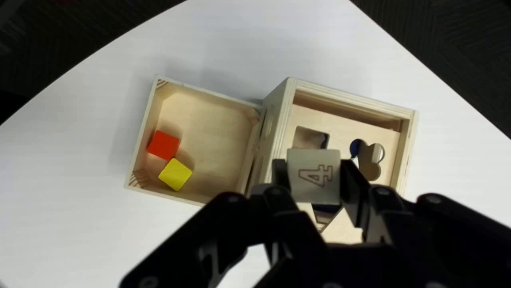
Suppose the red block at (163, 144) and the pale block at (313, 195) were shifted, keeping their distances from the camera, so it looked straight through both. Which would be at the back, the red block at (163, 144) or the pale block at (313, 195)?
The red block.
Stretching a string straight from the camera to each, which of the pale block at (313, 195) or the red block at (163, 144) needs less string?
The pale block.
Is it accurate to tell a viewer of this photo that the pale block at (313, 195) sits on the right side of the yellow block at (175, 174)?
Yes.
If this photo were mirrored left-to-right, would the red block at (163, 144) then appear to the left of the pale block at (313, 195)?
No.
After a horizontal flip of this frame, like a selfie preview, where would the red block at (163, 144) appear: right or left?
Right.
